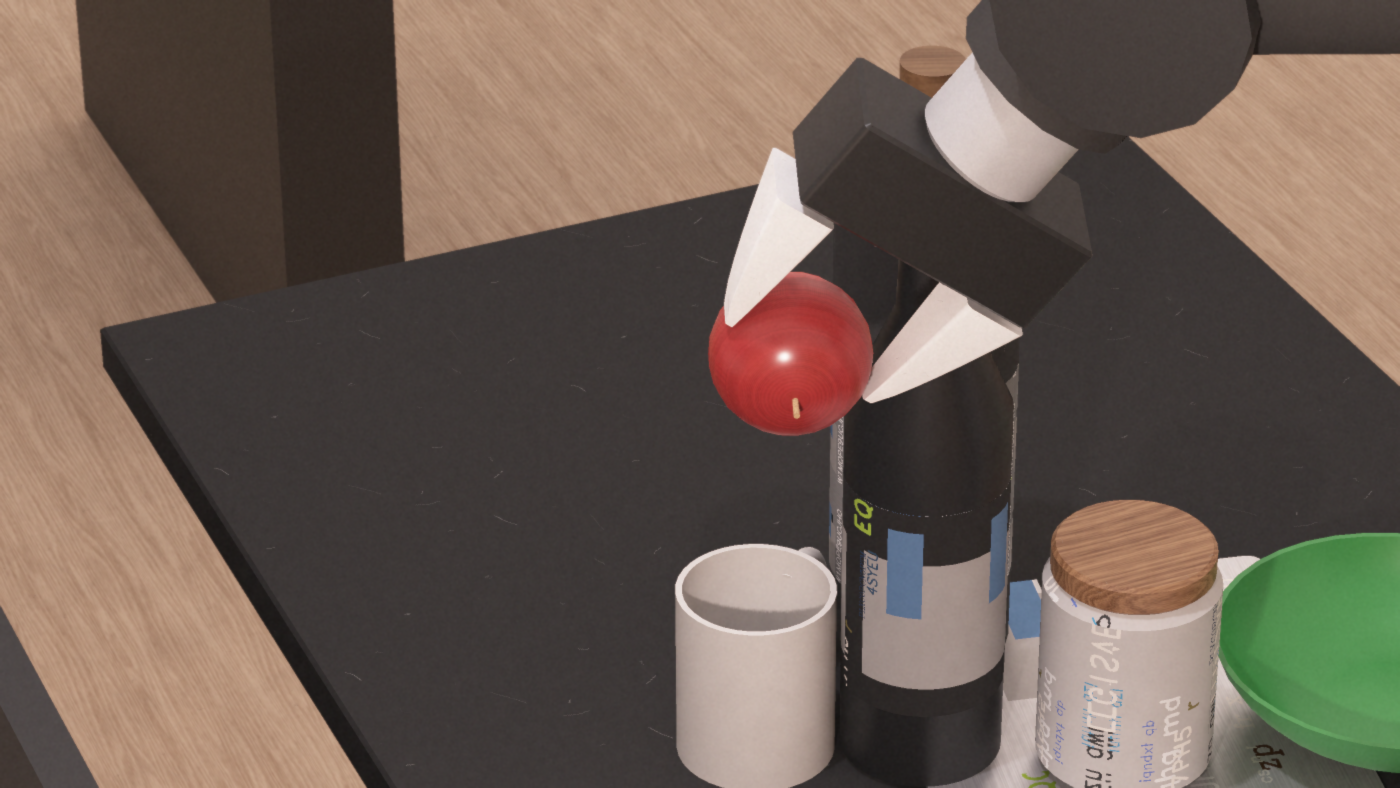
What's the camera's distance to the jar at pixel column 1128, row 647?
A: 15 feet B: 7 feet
B
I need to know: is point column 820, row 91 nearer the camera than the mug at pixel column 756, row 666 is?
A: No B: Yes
A
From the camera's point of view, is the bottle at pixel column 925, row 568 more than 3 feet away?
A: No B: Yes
B
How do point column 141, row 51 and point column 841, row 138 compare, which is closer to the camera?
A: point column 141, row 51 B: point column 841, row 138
B
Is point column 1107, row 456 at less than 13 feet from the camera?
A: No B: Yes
B
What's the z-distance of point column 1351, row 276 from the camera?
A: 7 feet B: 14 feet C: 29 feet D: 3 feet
B
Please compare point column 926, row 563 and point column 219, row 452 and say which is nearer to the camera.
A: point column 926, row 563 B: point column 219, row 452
A
